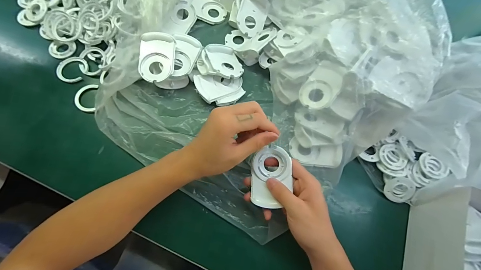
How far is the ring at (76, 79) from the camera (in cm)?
38.8
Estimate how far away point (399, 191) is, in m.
0.348
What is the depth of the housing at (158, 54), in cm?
36.4
